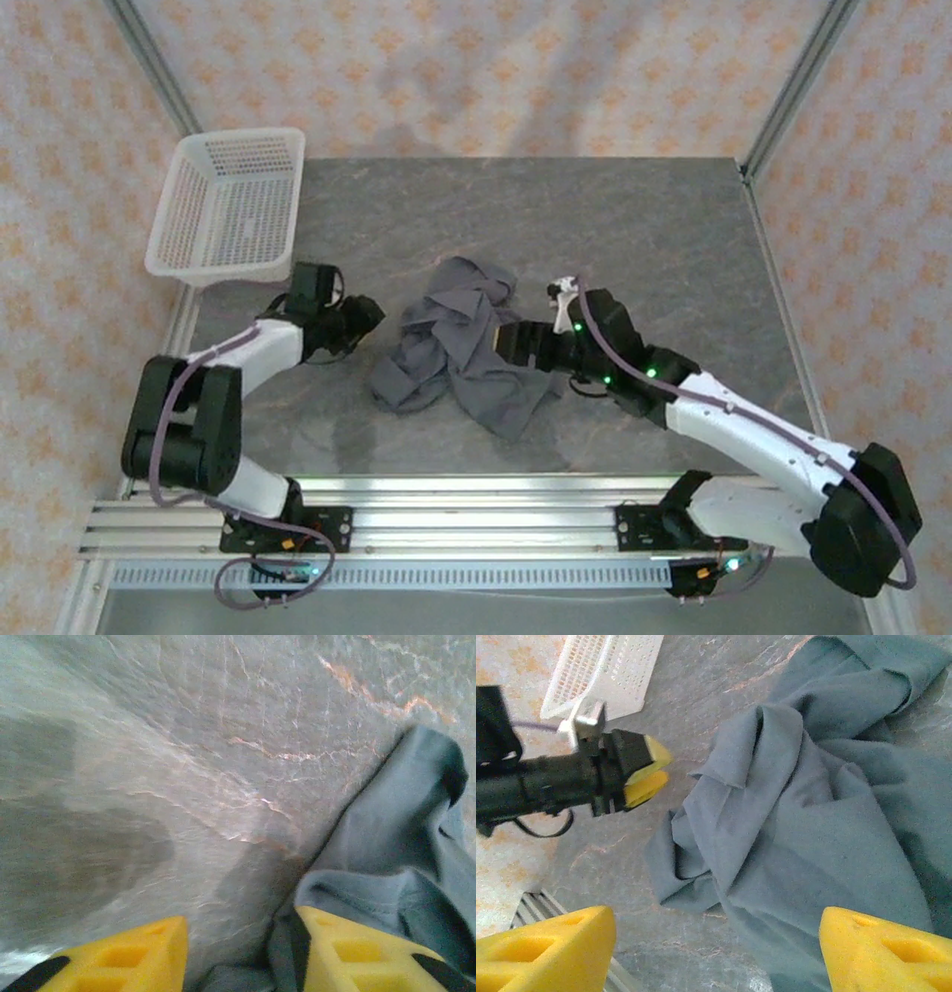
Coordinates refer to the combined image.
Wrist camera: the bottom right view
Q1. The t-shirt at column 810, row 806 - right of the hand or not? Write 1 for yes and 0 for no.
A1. 1

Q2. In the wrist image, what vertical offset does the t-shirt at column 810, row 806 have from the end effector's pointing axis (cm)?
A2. 0.1 cm up.

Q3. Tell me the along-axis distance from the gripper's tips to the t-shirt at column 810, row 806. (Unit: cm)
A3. 8.4 cm.

